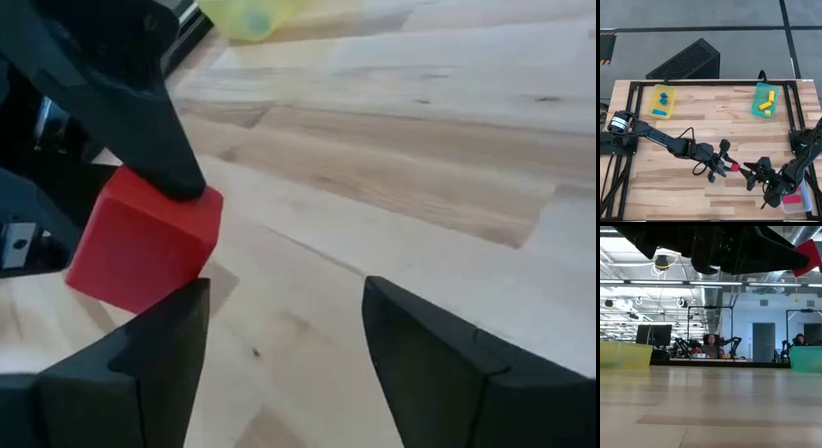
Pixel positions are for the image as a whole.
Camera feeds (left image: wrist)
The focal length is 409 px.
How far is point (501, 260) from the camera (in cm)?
21.5
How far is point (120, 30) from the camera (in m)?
0.122
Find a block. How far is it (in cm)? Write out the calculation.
Position in the image: (144, 239)
Opposite edges: (89, 219), (205, 263)
Span in pixels = √((205 - 89)² + (263 - 219)²) = 124 px
True span ≈ 3.0 cm
Distance = focal length · true span / span in pixels = 409 · 3.0 / 124 = 9.9 cm
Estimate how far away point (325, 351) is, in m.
0.240
